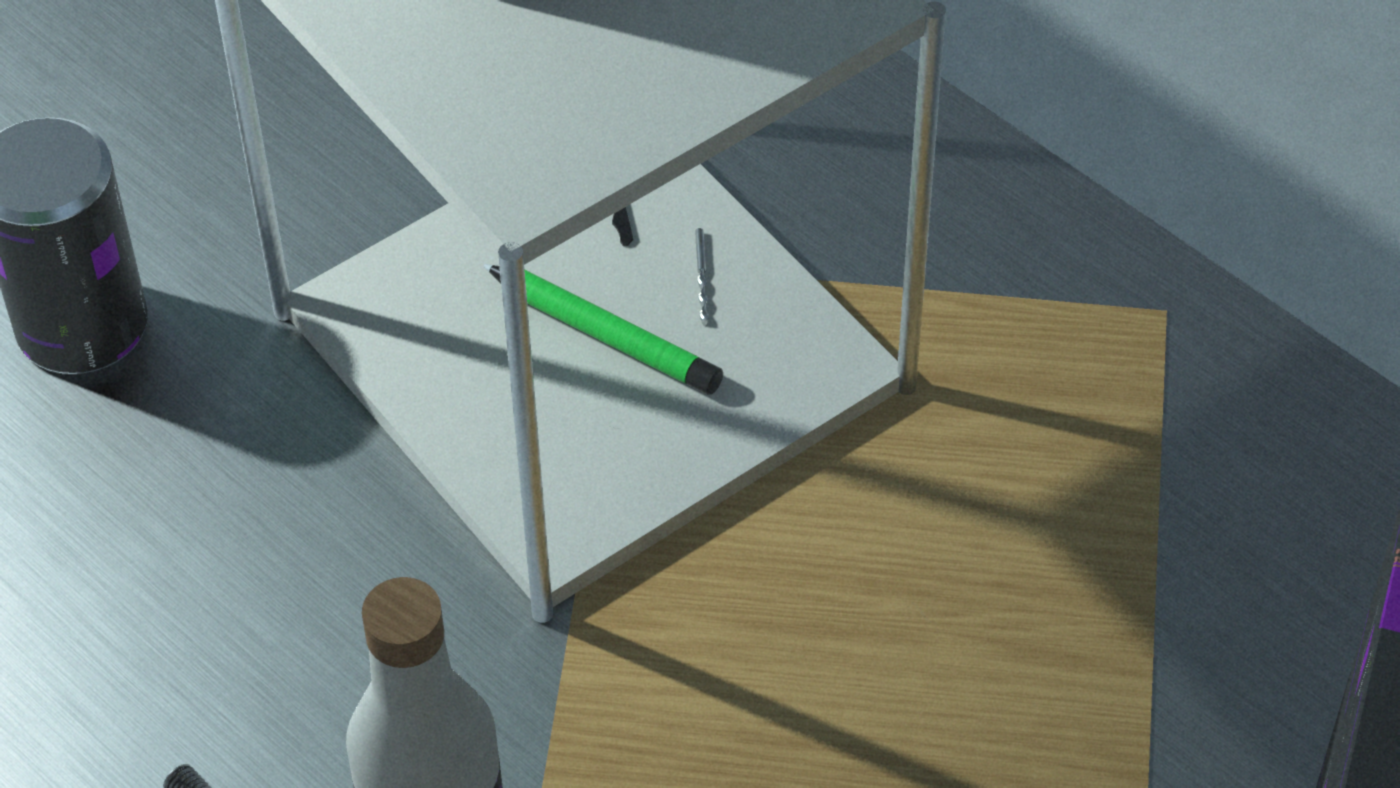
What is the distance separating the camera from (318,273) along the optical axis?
1.575 meters

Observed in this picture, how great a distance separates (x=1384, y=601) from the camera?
112.0 cm

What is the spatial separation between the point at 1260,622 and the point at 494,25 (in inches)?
17.81

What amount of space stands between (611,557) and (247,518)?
0.177m

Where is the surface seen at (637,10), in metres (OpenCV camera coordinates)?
(-0.026, -0.162, 1.318)

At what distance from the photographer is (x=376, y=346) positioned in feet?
5.018

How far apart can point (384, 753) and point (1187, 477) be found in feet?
1.504

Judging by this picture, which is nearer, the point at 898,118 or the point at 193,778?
the point at 193,778

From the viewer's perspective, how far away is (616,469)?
1.484 m

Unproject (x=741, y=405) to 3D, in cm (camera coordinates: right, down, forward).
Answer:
(2.0, 0.6, 150.6)

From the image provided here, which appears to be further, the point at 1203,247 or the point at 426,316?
the point at 1203,247

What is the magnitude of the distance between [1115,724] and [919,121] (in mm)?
287

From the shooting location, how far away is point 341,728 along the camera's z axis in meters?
1.416

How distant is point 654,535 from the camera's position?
1468 millimetres

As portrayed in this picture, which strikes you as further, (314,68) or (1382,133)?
(1382,133)

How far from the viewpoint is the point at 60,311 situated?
149.4 cm

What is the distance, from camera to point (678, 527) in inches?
58.17
